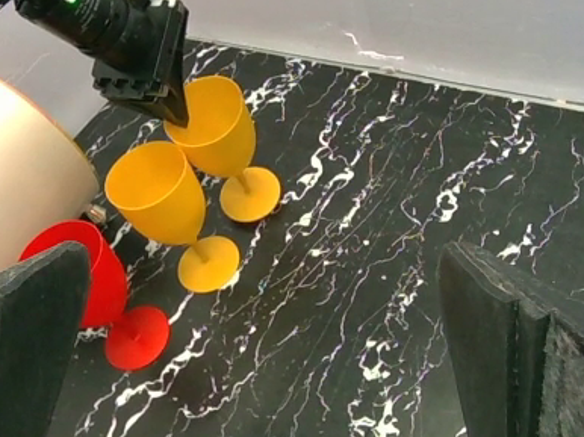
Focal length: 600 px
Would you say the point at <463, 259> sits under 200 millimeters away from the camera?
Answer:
Yes.
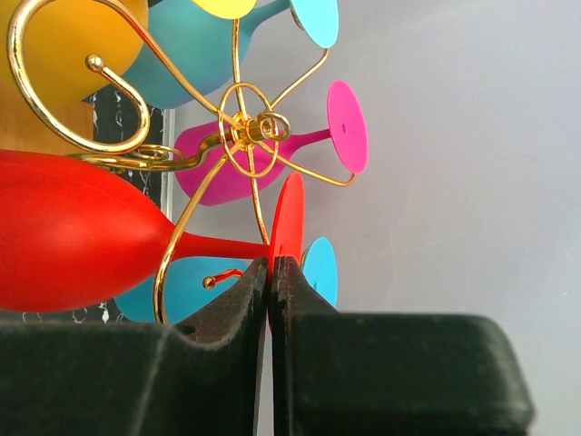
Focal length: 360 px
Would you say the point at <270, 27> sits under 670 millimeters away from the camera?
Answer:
Yes.
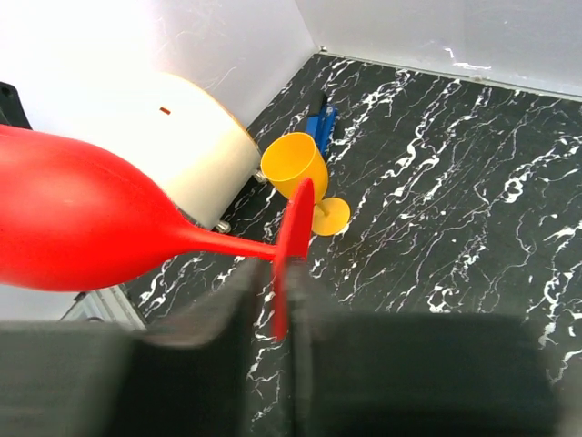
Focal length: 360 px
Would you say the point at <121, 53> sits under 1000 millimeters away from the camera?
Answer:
Yes.
